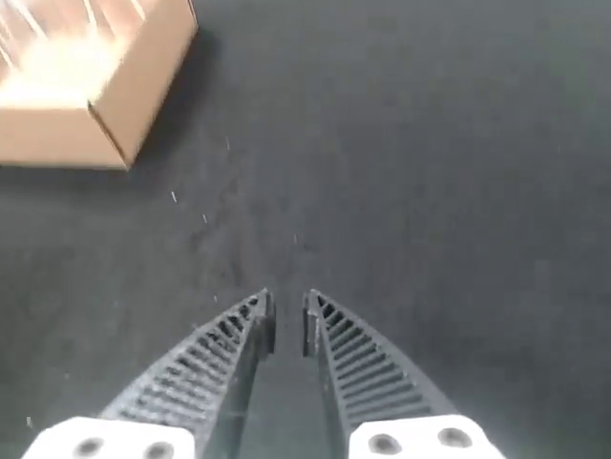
The z-distance from the camera to the point at (136, 393) is 88 mm.
The point at (568, 330) appears at a camera distance of 179 mm.
Looking at the point at (467, 353) and the point at (257, 163), the camera sits closer to the point at (467, 353).
In this image, the depth of the point at (373, 360) is roughly 98 mm.
The camera sees the point at (182, 45) at a depth of 294 mm.
